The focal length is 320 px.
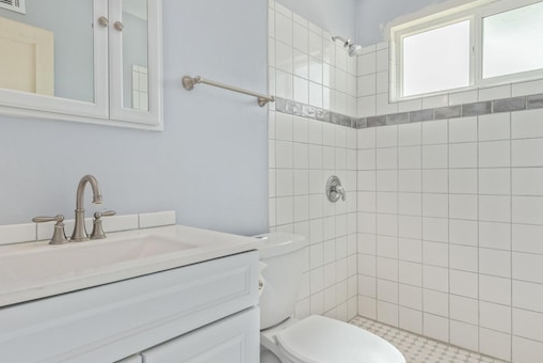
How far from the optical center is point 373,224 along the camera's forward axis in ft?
7.62

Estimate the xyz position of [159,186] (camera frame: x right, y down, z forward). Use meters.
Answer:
(-0.43, 0.02, 1.21)

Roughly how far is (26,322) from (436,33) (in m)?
2.57

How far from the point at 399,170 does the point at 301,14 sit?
1179 mm

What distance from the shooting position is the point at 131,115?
1.11 meters

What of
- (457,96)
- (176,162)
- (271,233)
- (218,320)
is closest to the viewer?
(218,320)

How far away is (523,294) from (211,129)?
187 cm

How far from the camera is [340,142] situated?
2216 mm

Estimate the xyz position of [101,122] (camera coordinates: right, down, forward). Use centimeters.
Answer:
(-57, -20, 105)

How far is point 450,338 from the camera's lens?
2.01 meters

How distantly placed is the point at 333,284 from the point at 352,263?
288 mm

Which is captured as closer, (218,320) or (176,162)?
(218,320)

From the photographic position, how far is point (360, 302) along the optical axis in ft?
7.81

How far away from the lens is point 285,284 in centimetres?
140

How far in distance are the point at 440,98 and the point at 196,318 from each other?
6.45 feet

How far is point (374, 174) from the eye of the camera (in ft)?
7.59

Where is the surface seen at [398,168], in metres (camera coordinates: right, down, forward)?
(0.85, -0.09, 2.21)

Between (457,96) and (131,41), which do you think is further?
(457,96)

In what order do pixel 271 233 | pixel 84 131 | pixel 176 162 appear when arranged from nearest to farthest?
1. pixel 84 131
2. pixel 176 162
3. pixel 271 233

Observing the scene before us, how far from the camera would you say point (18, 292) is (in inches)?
19.9

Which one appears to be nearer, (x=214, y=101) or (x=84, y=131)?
(x=84, y=131)

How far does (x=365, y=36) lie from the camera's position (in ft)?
7.76

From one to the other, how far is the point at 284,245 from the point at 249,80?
2.67 ft
